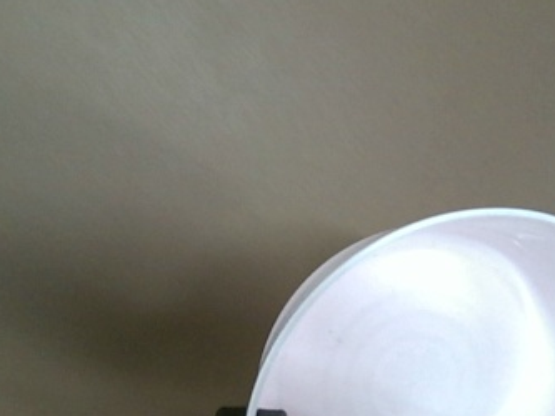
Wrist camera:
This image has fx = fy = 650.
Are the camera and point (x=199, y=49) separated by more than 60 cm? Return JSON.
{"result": false}

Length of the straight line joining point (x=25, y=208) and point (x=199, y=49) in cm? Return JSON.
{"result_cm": 9.4}

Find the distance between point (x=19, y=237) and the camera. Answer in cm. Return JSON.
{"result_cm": 25.8}

